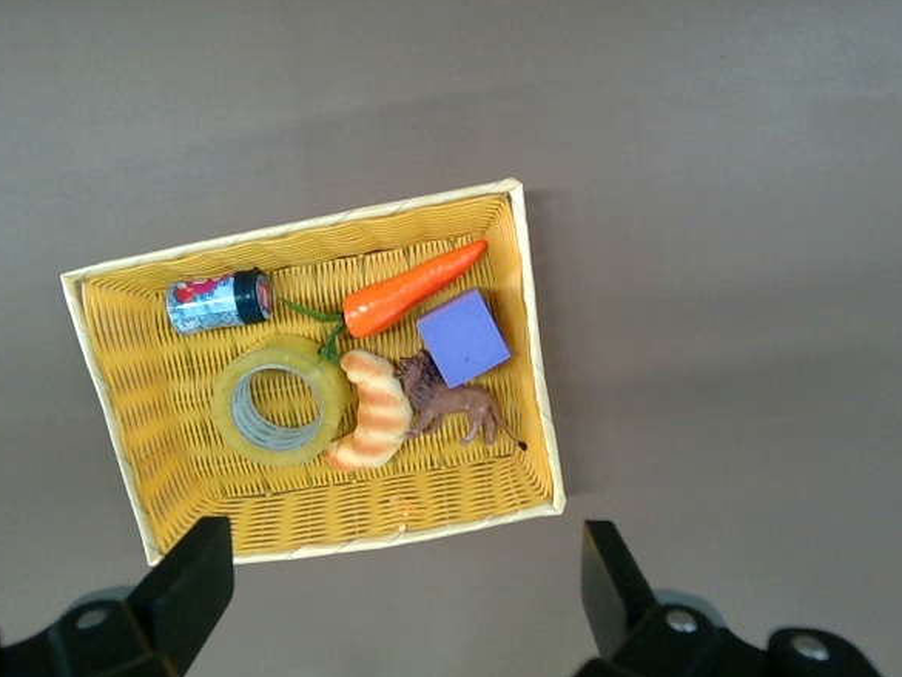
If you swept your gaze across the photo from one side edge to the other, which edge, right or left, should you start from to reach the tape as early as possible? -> Left
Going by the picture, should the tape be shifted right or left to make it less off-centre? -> Right
